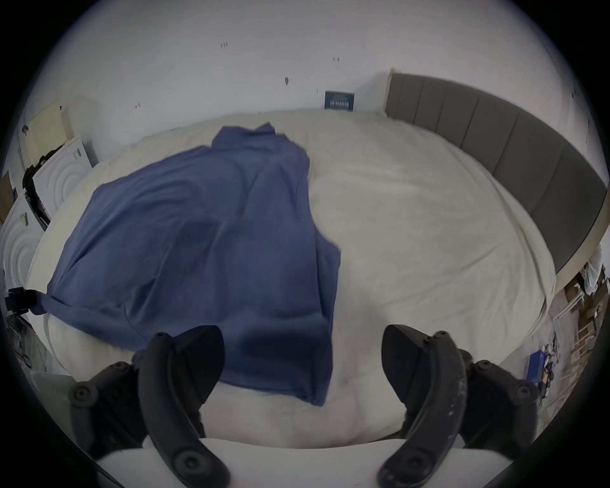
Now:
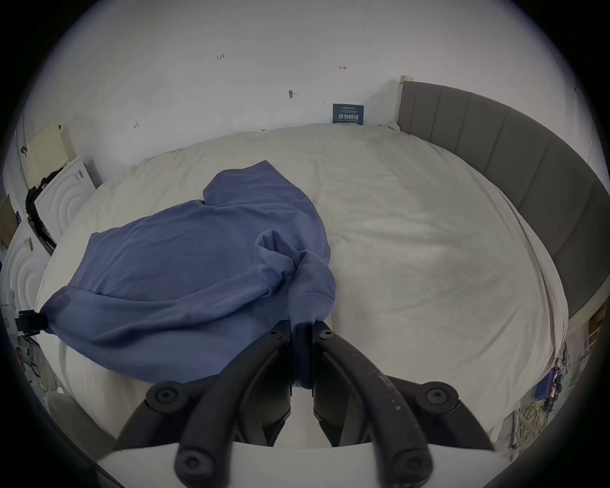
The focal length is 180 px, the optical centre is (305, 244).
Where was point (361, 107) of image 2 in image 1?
[352, 95]
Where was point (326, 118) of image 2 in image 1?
[318, 104]
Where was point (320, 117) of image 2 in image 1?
[312, 103]
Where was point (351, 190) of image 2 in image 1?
[336, 148]
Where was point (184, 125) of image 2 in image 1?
[184, 106]
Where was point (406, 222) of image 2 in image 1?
[383, 169]
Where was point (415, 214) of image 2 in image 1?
[391, 165]
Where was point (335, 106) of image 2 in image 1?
[327, 93]
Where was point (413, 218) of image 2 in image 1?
[389, 168]
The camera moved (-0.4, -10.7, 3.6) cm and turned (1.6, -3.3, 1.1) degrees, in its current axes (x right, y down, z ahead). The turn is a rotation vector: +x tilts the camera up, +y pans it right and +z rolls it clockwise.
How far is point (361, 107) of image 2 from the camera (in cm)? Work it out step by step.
Match in image 1: (352, 95)
Lens distortion: too large to triangulate
Depth ~ 77.9 cm
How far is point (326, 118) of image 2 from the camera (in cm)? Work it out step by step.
Match in image 1: (318, 104)
Lens distortion: too large to triangulate
Depth ~ 82.9 cm
